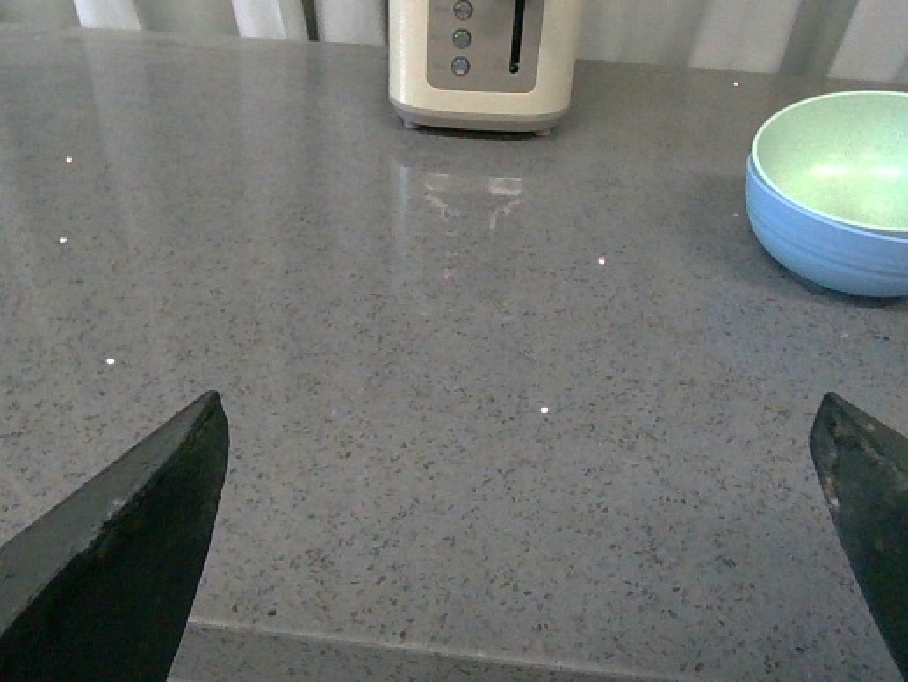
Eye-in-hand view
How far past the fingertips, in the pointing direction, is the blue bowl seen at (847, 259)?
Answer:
About 251 millimetres.
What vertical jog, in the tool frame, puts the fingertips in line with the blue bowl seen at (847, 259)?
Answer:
Down by 113 millimetres.
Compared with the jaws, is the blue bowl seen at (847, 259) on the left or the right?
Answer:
Right.
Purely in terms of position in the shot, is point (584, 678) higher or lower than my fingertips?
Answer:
Lower.
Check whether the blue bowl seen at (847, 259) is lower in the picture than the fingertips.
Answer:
No.
